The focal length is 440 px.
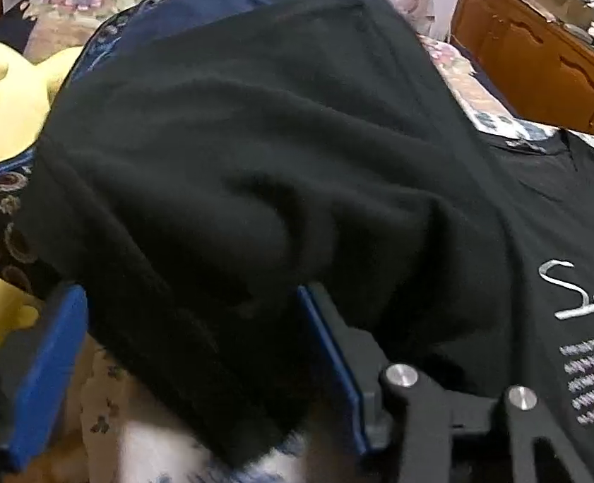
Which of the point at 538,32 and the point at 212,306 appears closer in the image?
the point at 212,306

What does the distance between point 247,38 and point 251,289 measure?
0.405 ft

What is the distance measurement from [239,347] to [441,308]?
0.063 m

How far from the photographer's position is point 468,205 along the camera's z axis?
15.3cm

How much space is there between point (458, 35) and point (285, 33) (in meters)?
2.362

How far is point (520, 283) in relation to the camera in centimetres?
14.0

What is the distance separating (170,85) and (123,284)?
0.262 ft

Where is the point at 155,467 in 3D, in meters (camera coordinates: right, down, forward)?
(-0.045, 0.084, 0.136)

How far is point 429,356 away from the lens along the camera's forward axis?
12.4 centimetres

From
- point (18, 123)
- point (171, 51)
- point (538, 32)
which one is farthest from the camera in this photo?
point (538, 32)

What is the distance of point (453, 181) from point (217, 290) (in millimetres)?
96

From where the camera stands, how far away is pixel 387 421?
0.075 m

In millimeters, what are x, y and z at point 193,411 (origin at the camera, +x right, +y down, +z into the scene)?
(-32, 58, 136)

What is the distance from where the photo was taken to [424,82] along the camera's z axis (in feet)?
0.680

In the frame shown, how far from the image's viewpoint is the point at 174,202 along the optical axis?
119 mm

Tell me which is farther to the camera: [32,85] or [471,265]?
[32,85]

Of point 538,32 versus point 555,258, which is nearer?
point 555,258

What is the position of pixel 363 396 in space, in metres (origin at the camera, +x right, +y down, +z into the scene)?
(0.013, 0.029, 0.078)

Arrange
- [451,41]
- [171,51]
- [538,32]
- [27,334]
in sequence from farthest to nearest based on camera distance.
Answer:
[451,41]
[538,32]
[171,51]
[27,334]

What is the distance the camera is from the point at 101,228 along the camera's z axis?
0.365 ft

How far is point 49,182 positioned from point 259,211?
6.2cm

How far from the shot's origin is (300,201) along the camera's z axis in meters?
0.130

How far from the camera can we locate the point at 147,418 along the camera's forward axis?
5.80 inches
